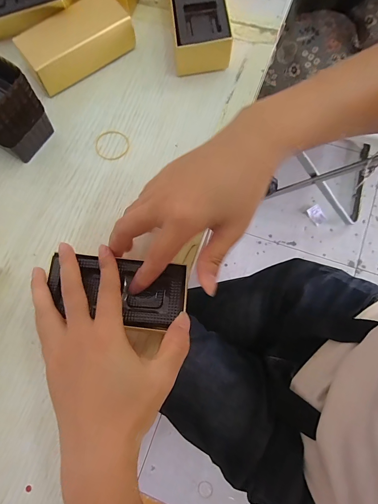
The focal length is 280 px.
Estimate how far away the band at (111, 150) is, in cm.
29.3
